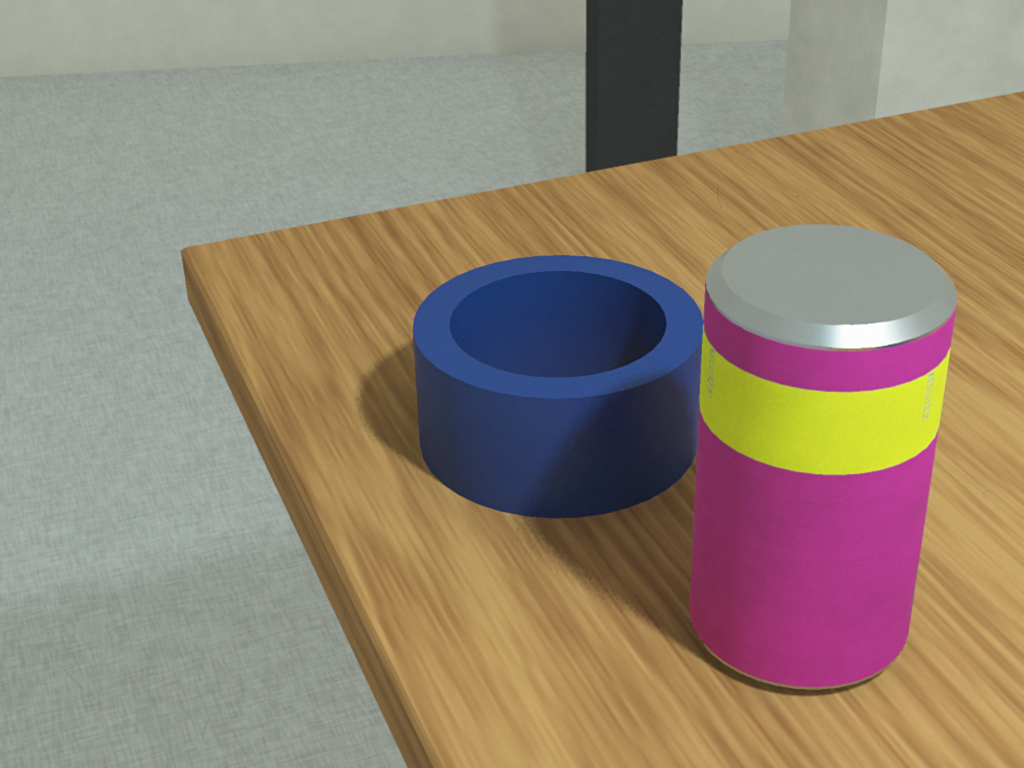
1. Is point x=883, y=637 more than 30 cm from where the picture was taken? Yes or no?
Yes.
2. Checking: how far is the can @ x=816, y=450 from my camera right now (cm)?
40.5
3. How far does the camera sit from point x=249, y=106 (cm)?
270.2
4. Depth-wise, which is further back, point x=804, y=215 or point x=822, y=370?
point x=804, y=215
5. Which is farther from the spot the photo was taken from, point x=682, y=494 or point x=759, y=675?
point x=682, y=494
